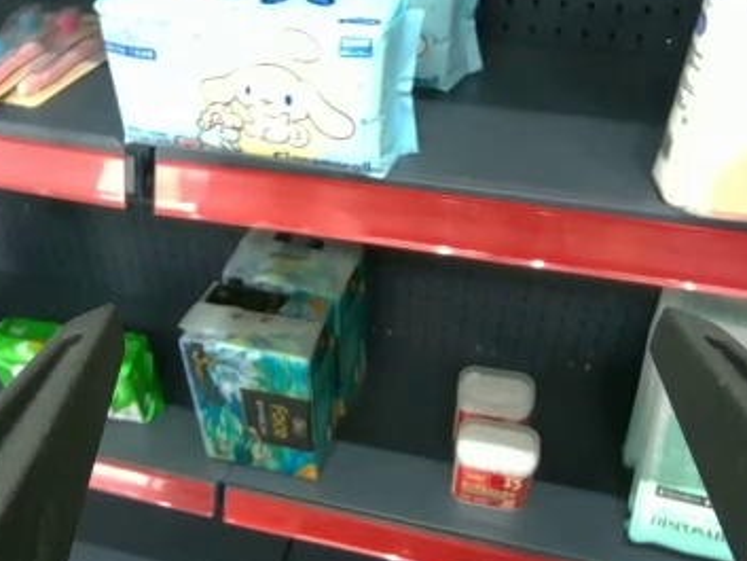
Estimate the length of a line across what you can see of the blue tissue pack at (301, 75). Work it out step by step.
Physical size ~ 20.5 cm
Opposite edges: (108, 59), (412, 85)
Size in the image = sqrt((412 - 108)**2 + (85 - 59)**2) = 305 px
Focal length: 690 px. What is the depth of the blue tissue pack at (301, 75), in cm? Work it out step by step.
Distance from the camera = focal length * physical size / size in the image = 690 * 20.5 / 305 = 46.4 cm
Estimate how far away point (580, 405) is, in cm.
84.1
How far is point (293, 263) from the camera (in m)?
0.733
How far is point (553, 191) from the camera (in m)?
0.454
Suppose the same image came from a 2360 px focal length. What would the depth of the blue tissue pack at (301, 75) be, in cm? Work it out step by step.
Distance from the camera = focal length * physical size / size in the image = 2360 * 20.5 / 305 = 158.6 cm
